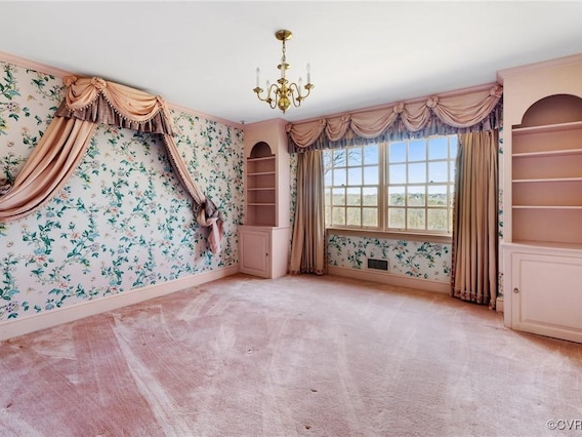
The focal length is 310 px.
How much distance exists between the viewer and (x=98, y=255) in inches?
126

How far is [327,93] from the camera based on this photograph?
3.60 metres

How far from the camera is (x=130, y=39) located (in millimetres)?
2358

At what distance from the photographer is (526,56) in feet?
8.96

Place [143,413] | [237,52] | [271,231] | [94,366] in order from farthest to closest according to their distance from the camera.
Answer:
[271,231], [237,52], [94,366], [143,413]

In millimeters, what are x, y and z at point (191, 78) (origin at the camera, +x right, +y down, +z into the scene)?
(-1033, -1442, 3119)

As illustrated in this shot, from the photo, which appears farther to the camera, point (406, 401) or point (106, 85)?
point (106, 85)

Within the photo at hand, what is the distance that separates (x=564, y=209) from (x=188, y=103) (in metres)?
4.27

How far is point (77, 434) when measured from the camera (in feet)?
5.09

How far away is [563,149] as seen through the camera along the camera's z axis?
298cm

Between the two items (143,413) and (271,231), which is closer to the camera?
(143,413)

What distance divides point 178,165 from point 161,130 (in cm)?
46

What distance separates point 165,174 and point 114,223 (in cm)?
88

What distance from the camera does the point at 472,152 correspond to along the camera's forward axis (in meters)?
3.54

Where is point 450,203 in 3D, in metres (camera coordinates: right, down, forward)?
(1.99, -0.19, 3.89)

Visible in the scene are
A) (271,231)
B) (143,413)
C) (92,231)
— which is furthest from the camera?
(271,231)

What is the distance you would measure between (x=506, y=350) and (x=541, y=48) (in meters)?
2.48

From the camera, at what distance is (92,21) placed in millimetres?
2106

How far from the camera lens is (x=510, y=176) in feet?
9.81

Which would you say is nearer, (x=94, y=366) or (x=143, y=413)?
(x=143, y=413)

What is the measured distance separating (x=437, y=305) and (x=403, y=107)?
2.39 meters

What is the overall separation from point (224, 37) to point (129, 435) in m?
2.66

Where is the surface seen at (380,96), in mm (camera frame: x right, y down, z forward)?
(1088, -1480, 3750)
